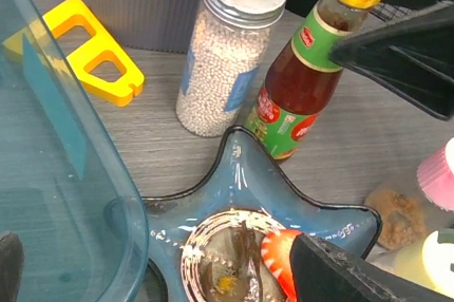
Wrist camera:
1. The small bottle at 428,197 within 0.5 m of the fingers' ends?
Yes
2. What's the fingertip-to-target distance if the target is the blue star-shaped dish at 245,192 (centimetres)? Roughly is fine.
24 cm from the fingertips.
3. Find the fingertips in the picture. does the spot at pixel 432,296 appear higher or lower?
The spot at pixel 432,296 is lower in the picture.
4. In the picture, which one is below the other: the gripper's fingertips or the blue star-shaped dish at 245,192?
The gripper's fingertips appear below the blue star-shaped dish at 245,192 in the picture.
